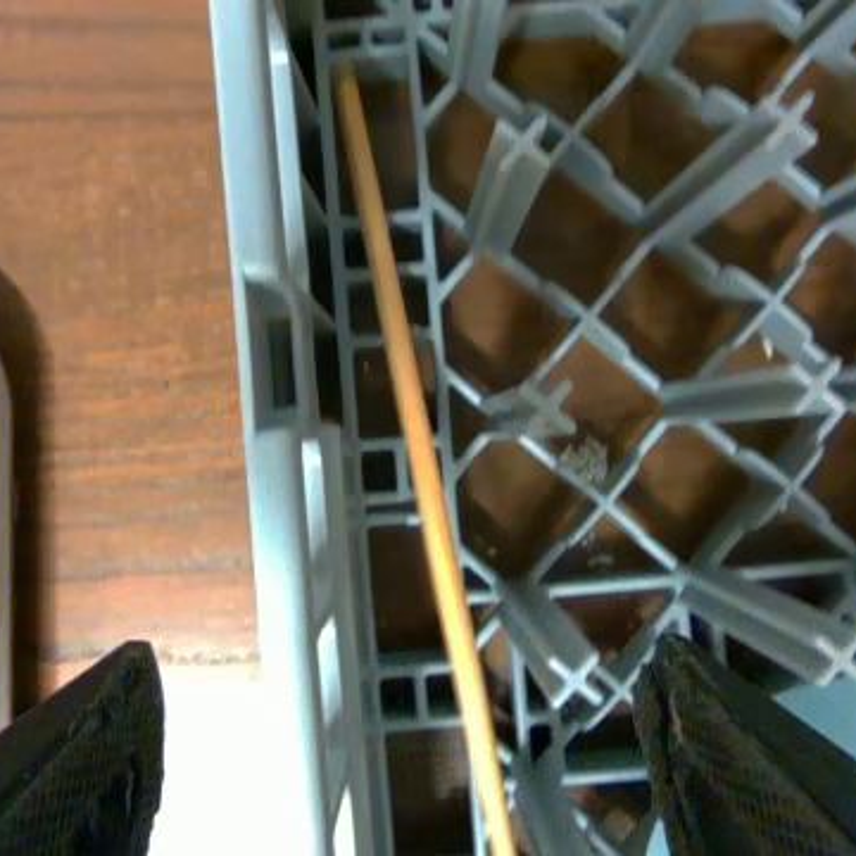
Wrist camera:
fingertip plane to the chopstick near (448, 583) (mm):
81
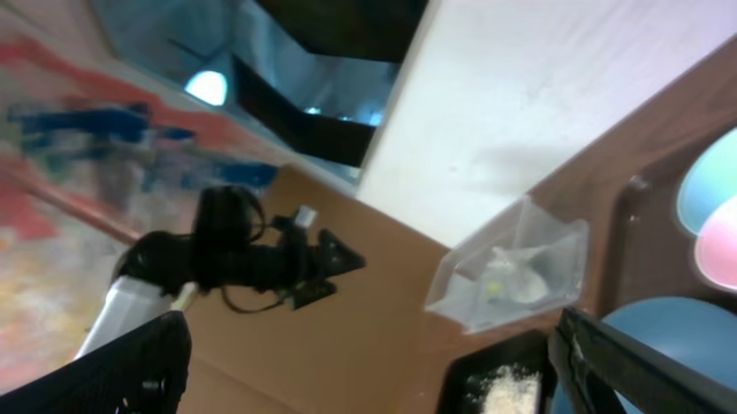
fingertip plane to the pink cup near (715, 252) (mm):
147
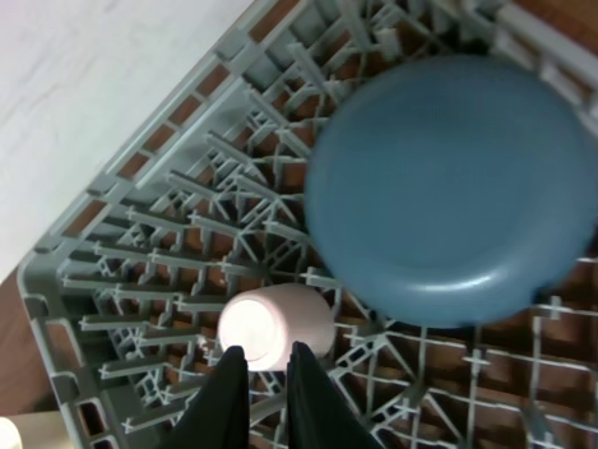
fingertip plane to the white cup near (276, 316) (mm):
169
